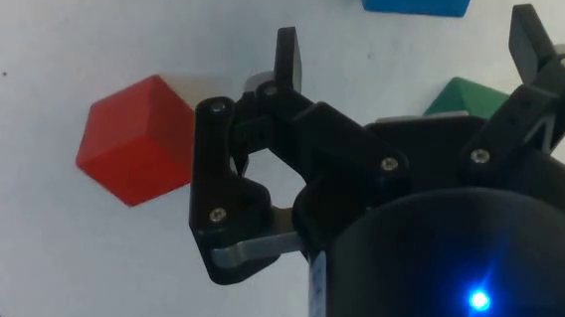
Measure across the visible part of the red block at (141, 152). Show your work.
Physical span: about 6.6 cm
Endpoints: (114, 94), (161, 194)
Apparent span = sqrt((161 - 114)^2 + (194 - 94)^2) = 110 px
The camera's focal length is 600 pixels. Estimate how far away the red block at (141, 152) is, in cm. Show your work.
Distance = focal length * physical span / apparent span = 600 * 6.6 / 110 = 36.0 cm
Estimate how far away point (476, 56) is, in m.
0.370
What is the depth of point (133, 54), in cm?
35.0
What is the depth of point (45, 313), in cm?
55.1
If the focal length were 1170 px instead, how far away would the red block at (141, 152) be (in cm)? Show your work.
Distance = focal length * physical span / apparent span = 1170 * 6.6 / 110 = 70.2 cm
